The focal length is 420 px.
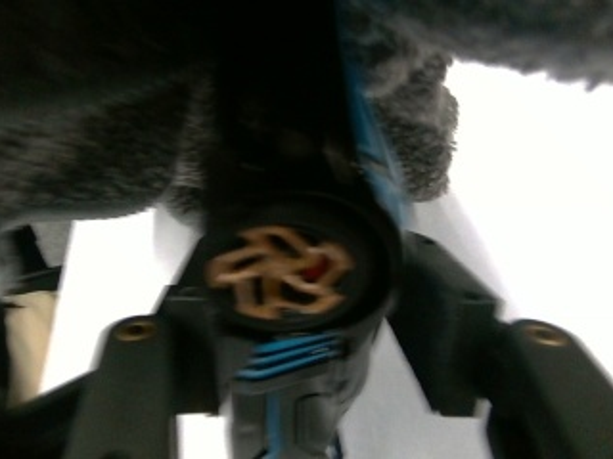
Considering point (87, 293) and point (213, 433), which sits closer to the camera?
point (213, 433)

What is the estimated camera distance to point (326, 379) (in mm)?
81

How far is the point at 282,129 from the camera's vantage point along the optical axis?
0.069 metres

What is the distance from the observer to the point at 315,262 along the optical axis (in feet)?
0.240

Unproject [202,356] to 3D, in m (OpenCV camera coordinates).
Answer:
(-0.018, 0.022, 0.069)

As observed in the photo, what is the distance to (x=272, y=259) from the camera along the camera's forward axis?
0.072 metres

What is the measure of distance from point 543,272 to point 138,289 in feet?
0.622

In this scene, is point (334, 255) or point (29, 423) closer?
point (29, 423)

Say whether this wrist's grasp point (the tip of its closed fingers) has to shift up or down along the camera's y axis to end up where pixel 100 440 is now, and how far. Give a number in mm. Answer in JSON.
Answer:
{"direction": "down", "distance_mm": 17}

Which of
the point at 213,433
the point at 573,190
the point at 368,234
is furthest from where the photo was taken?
the point at 573,190

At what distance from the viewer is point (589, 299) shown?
18.9 centimetres

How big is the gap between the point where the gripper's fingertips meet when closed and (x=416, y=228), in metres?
0.117

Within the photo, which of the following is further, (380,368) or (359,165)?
(380,368)

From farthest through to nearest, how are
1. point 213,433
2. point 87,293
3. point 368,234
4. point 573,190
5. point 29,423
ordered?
1. point 573,190
2. point 87,293
3. point 213,433
4. point 368,234
5. point 29,423

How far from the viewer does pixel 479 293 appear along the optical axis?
7.0cm

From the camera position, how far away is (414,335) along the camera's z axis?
79 millimetres

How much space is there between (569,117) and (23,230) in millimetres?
518

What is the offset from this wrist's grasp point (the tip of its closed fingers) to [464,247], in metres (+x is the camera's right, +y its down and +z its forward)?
(0.076, 0.002, 0.095)

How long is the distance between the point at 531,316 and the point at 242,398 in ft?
0.491

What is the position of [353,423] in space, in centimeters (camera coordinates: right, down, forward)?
(1.7, 7.3, 15.9)

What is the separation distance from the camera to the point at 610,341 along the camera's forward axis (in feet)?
0.581

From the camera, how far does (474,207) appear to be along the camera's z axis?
0.732 feet

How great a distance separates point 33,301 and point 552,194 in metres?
0.354

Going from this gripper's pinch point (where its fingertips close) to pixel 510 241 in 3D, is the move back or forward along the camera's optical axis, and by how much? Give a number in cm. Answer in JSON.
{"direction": "forward", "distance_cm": 9.6}

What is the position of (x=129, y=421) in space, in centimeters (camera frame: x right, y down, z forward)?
(-2.1, 2.2, 4.7)

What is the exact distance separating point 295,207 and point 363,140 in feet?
0.052
